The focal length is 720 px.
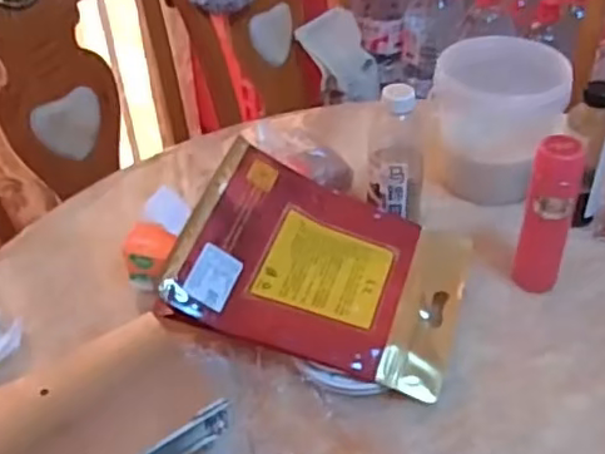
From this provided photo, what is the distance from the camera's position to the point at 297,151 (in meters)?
1.005

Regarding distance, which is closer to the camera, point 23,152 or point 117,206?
point 117,206

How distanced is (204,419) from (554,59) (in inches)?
25.20

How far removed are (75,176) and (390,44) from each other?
40.03 inches

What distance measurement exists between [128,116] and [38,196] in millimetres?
322

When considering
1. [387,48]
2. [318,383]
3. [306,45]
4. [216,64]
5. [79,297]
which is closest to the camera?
[318,383]

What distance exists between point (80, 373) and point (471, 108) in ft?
1.974

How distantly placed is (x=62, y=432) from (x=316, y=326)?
11.34 inches

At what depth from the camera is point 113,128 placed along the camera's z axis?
138.6 centimetres

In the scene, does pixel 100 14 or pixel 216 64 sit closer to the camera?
pixel 216 64

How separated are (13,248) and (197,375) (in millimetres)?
393

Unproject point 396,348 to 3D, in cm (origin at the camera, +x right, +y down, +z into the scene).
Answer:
(10.3, 13.2, 78.8)

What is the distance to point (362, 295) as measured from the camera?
849 mm

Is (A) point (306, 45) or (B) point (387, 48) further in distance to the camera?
(B) point (387, 48)

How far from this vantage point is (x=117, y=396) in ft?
2.548

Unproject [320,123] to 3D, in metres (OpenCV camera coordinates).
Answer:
(0.030, -0.177, 1.240)

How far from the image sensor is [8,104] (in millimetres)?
1259

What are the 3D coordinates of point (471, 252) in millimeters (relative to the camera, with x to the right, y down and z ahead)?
(219, 33, 930)

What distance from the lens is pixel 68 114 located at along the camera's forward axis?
1284 mm

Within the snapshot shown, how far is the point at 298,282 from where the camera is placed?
0.851 m

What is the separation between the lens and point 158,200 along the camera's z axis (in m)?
0.873

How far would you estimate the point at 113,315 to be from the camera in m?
0.953

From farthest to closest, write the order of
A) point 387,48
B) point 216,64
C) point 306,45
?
point 387,48, point 306,45, point 216,64
